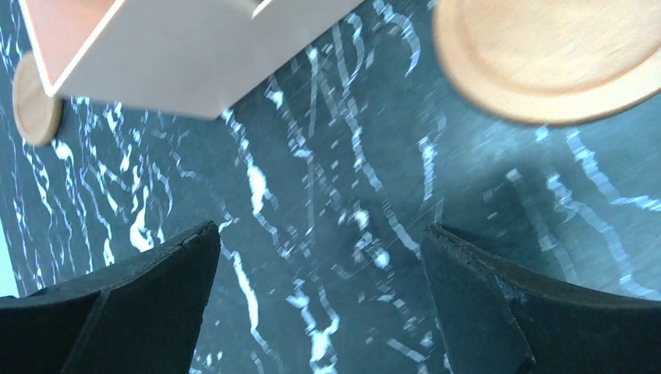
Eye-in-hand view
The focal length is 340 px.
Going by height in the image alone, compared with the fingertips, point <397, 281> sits lower.
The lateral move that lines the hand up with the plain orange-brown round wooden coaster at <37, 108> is 0.274 meters left.
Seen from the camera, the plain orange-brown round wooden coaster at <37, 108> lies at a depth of 0.320 meters.
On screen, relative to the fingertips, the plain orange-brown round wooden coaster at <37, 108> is higher.
